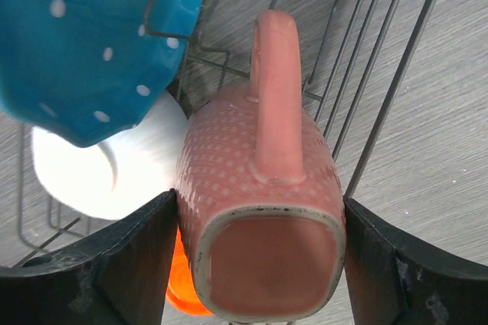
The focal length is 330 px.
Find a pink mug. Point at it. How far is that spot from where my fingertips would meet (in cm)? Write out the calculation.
Where the fingertips would meet: at (258, 205), depth: about 14.9 cm
Pink mug: at (261, 214), depth: about 10.3 cm
Ahead = object depth - fingertip depth = 10.3 - 14.9 = -4.6 cm
Right of the fingertips: about 0.2 cm
Down from the fingertips: about -0.3 cm
Distance = sqrt(ahead^2 + right^2 + down^2) = sqrt((-4.6)^2 + 0.2^2 + (-0.3)^2) = 4.6 cm
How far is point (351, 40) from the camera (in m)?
0.245
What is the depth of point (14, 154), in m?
0.321
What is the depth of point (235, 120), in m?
0.130
